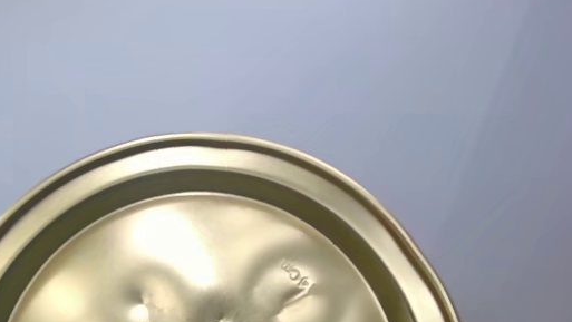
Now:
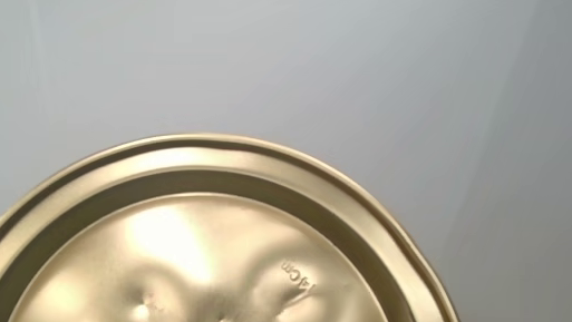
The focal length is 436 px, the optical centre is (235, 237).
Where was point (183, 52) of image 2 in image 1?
[174, 33]
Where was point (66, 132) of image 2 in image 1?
[51, 116]
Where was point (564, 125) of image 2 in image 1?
[566, 113]
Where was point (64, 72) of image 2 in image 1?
[48, 53]
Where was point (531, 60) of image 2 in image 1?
[534, 45]
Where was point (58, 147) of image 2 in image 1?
[43, 132]
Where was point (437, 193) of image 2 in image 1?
[436, 182]
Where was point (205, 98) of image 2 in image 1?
[197, 81]
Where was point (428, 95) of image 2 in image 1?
[429, 80]
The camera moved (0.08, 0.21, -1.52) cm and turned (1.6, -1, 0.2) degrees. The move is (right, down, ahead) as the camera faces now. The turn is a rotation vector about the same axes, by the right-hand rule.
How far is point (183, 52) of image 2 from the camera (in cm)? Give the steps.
Same point in image 1: (174, 33)
Lens distortion: small
Corrected for the turn = (174, 33) rotated by (-1.6, 1, -0.2) degrees = (182, 48)
Disparity in y = 48 - 52 = -4 px, too small to triangulate
Estimated depth ≈ 42.5 cm
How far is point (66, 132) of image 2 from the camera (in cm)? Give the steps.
Same point in image 1: (51, 116)
Lens distortion: small
Corrected for the turn = (51, 116) rotated by (-1.6, 1, -0.2) degrees = (61, 130)
Disparity in x = 61 - 66 = -5 px, too small to triangulate
Estimated depth ≈ 42.3 cm
